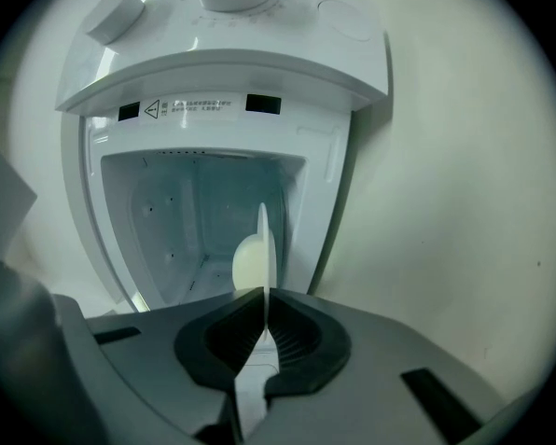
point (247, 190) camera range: 35 cm
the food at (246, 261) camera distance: 15 cm
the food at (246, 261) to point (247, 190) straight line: 24 cm
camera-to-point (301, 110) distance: 8 cm
